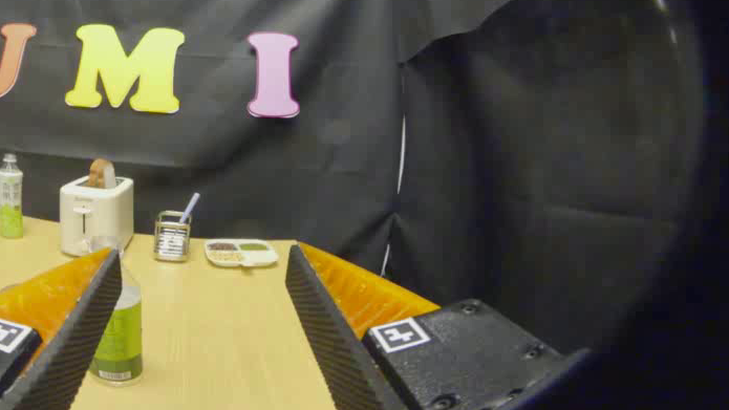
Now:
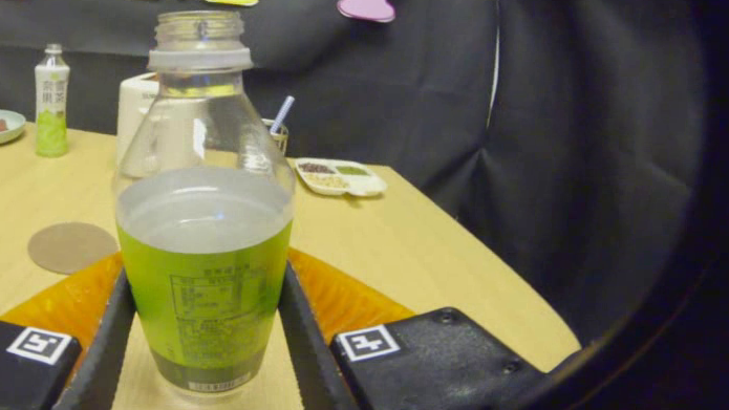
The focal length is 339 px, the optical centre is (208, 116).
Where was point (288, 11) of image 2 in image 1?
[205, 115]
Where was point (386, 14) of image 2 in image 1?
[291, 110]
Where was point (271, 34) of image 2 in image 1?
[190, 137]
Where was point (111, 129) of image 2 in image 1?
[56, 219]
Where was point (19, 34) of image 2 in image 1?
out of view
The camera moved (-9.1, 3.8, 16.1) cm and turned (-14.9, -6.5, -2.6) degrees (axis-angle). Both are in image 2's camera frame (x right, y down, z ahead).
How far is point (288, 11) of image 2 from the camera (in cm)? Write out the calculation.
Same point in image 1: (205, 115)
Lens distortion: too large to triangulate
Depth: about 73.5 cm
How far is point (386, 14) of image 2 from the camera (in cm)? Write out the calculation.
Same point in image 1: (291, 110)
Lens distortion: too large to triangulate
Depth: about 71.0 cm
